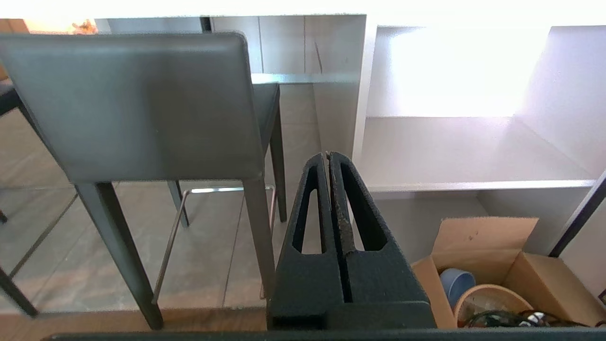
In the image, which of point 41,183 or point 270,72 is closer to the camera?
point 41,183

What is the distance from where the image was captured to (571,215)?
2.503 feet

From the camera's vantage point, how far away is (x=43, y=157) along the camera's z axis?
1.604m

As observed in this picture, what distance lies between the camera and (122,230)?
2.223ft

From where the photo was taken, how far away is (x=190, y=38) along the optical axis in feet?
1.434

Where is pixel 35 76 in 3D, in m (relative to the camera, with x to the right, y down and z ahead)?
(-0.417, -0.148, 0.457)

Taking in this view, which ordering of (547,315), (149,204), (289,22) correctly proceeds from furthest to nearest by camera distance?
1. (289,22)
2. (149,204)
3. (547,315)

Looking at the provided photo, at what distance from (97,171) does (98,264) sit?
690 millimetres

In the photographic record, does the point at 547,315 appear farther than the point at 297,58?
No

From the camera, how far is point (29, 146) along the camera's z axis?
1.689 metres

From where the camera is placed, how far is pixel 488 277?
873 millimetres

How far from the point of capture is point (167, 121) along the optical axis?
1.657 ft

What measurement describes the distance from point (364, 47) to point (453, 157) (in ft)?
1.380

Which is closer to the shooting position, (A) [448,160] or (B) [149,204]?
(A) [448,160]

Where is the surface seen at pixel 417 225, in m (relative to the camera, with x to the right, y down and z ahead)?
(0.382, 0.184, 1.051)

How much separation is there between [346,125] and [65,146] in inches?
21.08

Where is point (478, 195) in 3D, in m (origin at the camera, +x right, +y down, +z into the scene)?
(0.655, 0.089, 1.152)

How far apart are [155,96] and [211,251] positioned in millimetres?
757

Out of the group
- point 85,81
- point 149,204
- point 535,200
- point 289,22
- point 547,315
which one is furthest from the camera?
point 289,22

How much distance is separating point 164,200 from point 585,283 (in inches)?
57.41

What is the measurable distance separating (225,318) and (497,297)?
754mm

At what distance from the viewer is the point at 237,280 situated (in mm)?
1009

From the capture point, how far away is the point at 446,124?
0.895 m
